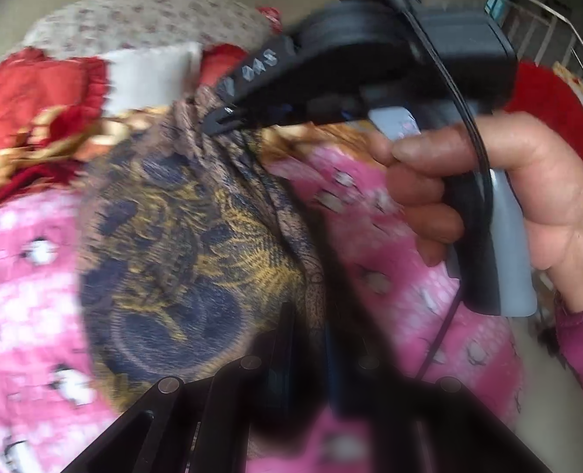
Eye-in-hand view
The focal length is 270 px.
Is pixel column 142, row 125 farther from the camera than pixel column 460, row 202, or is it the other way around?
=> pixel column 142, row 125
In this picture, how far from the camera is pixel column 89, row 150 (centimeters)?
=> 25.8 cm
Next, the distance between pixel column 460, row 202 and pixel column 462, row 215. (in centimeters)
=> 0.6 cm
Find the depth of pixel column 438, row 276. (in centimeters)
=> 39.8 cm
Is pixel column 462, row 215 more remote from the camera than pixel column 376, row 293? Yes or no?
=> no
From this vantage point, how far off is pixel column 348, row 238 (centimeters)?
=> 37.3 cm
